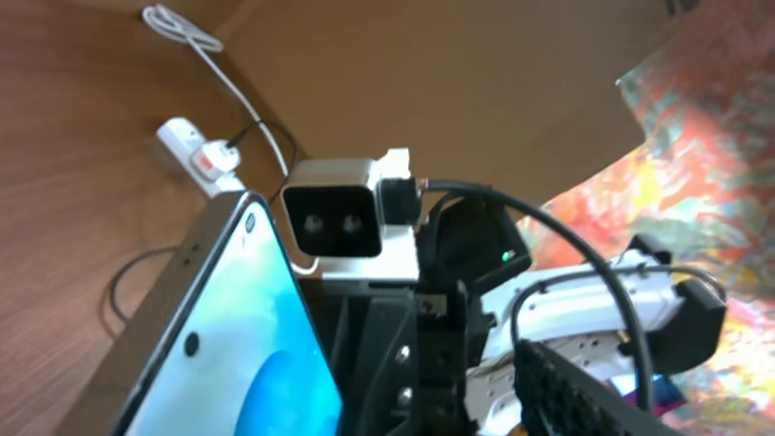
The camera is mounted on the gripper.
Does the end effector need a leftward or rightward shift to align with the phone located at (235, 379)?
To grasp the phone located at (235, 379), the jaws have to slide left.
